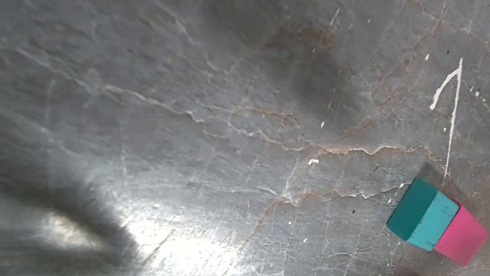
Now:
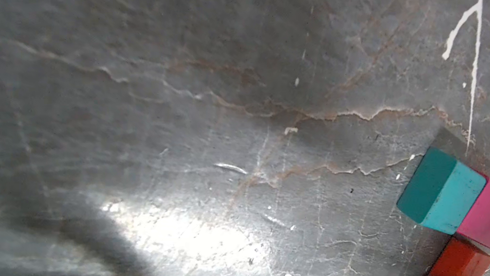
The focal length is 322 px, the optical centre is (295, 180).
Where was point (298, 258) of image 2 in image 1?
[306, 266]
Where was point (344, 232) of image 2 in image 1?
[344, 246]
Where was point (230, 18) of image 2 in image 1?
[282, 77]
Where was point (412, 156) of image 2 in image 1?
[401, 185]
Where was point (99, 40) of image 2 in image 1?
[189, 91]
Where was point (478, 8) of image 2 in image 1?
[458, 72]
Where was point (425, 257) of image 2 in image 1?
[405, 270]
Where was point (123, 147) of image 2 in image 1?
[191, 172]
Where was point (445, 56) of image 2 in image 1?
[432, 107]
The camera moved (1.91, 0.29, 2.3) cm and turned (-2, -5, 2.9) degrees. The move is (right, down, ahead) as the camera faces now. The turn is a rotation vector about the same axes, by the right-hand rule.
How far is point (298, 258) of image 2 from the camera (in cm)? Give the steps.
Same point in image 1: (306, 266)
Lens distortion: small, but non-square pixels can throw off triangulation
Depth by eye ≈ 12.8 cm
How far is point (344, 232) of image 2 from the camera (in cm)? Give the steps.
Same point in image 1: (344, 246)
Lens distortion: small
Corrected for the turn = (344, 246) rotated by (2, 5, -2.9) degrees = (376, 232)
Disparity in x = 376 − 344 = 32 px
Pixels from centre = 376 − 295 = 81 px
Depth = (focal length × move right − pixels from centre × move ahead) ÷ disparity = (322 × 1.91 − 81 × 2.3) ÷ 32 = (615.02 − 186.3) ÷ 32 = 428.72 ÷ 32 = 13.4 cm
